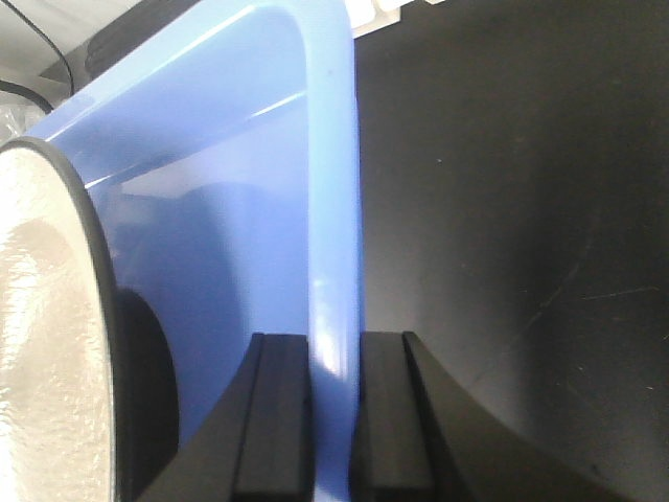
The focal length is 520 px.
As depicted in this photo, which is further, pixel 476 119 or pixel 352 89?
pixel 476 119

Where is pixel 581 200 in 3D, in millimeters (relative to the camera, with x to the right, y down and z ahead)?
(175, -25, 367)

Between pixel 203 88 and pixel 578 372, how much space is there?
0.302 m

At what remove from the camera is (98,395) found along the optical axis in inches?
7.93

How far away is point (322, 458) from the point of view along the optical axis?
0.314ft

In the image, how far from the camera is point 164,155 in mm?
214

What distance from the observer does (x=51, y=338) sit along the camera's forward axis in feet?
0.752

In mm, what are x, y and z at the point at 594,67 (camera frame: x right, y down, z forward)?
(189, -122, 378)

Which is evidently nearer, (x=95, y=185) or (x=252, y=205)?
(x=252, y=205)

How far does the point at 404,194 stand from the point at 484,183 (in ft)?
0.221

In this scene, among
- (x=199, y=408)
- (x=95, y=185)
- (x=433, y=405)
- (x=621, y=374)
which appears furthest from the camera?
(x=621, y=374)

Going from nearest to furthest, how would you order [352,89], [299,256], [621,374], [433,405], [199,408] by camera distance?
1. [433,405]
2. [352,89]
3. [299,256]
4. [199,408]
5. [621,374]

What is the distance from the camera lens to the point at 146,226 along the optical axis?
0.233 m

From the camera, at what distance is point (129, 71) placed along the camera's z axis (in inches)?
7.29

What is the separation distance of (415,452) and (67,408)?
7.74 inches

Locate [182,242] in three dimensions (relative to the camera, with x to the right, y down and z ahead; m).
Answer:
(-0.063, 0.002, 0.217)

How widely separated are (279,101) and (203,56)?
0.094ft

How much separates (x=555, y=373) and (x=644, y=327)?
0.063 meters

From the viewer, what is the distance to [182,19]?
169 millimetres

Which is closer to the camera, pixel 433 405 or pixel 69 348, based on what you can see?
pixel 433 405

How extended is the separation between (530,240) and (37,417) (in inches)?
12.77

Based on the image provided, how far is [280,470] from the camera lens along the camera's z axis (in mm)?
70

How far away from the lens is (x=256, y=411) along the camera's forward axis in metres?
0.083
